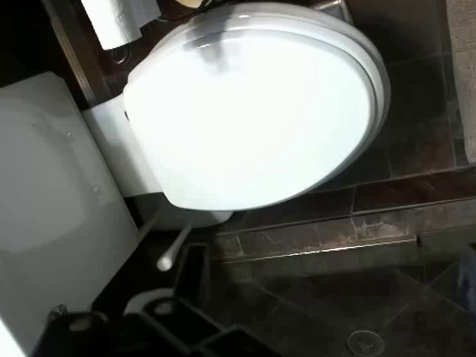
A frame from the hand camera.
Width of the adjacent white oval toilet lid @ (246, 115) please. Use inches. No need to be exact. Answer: 18 in
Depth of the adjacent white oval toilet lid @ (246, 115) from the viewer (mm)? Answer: 834 mm
